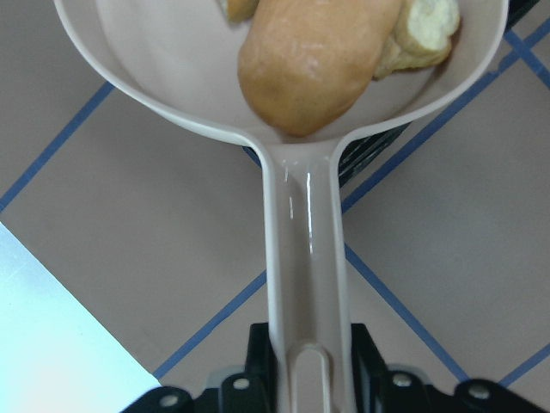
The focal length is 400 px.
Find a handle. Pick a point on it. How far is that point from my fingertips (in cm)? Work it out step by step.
Where the fingertips would meet: pixel (308, 351), depth ≈ 16.0 cm
Handle: pixel (310, 326), depth ≈ 14.4 cm
Forward = object depth - fingertip depth = 14.4 - 16.0 = -1.6 cm
Right of the fingertips ≈ 0.0 cm
Down from the fingertips ≈ -1.5 cm
Distance = √(forward² + right² + down²) = √((-1.6)² + 0.0² + (-1.5)²) = 2.2 cm
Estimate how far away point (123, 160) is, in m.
0.381
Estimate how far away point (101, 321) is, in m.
0.405
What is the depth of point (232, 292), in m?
0.389
